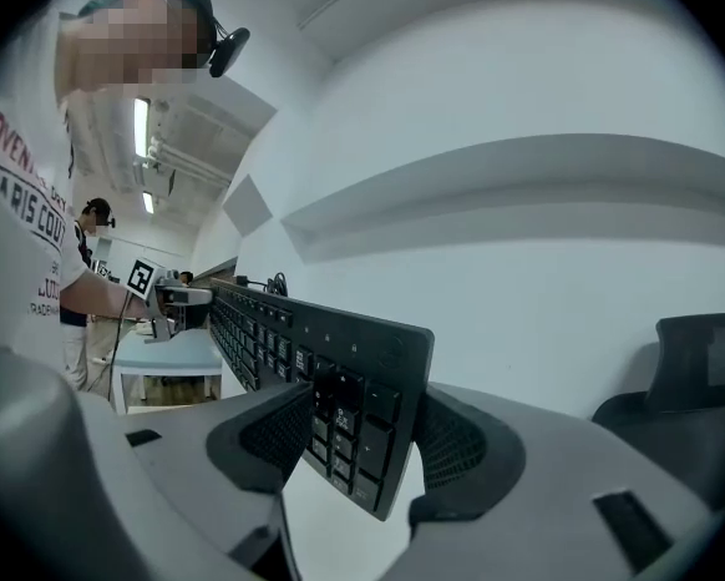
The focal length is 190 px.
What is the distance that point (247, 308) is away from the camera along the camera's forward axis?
15.1 centimetres

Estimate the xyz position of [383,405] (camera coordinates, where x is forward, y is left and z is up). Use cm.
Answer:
(8.6, -1.0, -5.8)

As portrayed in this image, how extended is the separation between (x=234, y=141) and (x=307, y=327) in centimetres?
289.4

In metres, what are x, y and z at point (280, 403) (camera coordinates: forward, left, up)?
(0.078, 0.039, -0.054)

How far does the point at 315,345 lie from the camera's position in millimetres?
110

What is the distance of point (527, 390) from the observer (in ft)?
0.95

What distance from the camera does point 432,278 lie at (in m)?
0.48

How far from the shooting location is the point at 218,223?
1903 mm

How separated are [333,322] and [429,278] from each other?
0.43 m

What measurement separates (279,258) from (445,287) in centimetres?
61.1

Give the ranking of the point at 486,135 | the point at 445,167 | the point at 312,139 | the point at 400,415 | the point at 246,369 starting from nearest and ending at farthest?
the point at 400,415, the point at 246,369, the point at 486,135, the point at 445,167, the point at 312,139

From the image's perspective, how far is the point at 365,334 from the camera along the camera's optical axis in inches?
3.78

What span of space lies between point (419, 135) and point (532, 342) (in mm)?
559

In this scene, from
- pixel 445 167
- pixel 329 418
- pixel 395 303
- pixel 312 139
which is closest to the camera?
pixel 329 418

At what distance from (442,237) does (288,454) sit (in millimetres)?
536

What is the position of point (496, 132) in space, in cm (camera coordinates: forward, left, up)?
(27.3, -28.0, 33.3)

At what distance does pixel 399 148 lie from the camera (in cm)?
42.2

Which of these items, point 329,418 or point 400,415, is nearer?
point 400,415

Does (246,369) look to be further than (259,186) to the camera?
No

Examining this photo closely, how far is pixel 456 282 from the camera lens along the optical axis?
1.440ft

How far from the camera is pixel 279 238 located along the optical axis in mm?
711

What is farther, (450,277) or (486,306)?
(450,277)

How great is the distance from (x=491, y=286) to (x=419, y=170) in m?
0.34
